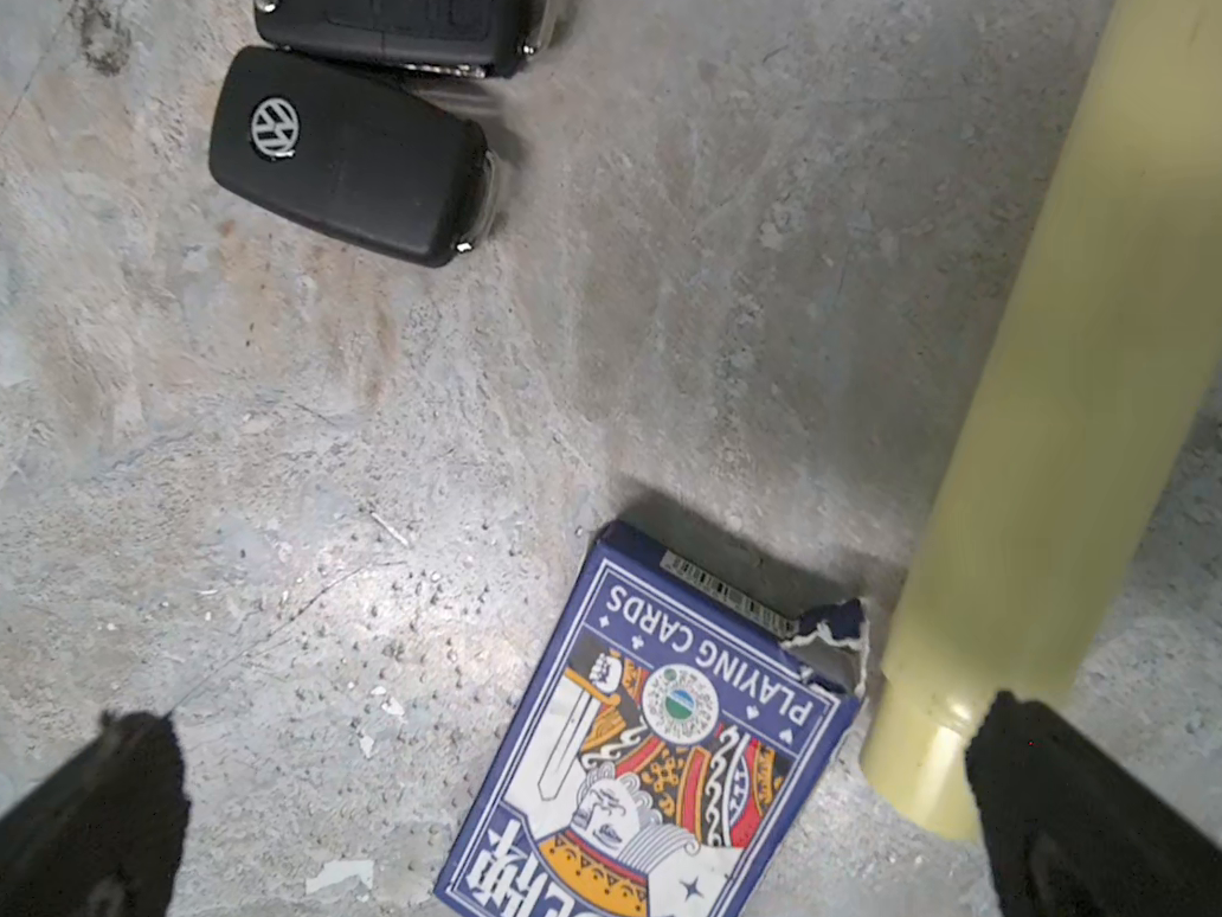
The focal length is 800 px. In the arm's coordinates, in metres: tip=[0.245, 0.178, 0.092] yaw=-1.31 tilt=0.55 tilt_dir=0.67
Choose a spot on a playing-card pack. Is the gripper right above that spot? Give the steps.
Playing-card pack: at (647, 786)
Going straight down, the gripper lands at: (651, 688)
Offset right in the picture ≈ -0.001 m
Offset up in the picture ≈ -0.019 m
Picture right, in the arm's axes = (cos(yaw), sin(yaw)) = (cos(-1.31), sin(-1.31)) = (0.258, -0.966)
Picture up, in the arm's axes = (-sin(yaw), cos(yaw)) = (0.966, 0.258)
Move = offset right × picture right + offset up × picture up = -0.001 × (0.258, -0.966) + (-0.019) × (0.966, 0.258) = (-0.019, -0.004) m
Target = tip + move = (0.245, 0.178) + (-0.019, -0.004) = (0.226, 0.174) m
Distance to move = √((-0.019)² + (-0.004)²) = 0.019 m
Lined up (within 0.02 m)? 0.019 < 0.02, so yes
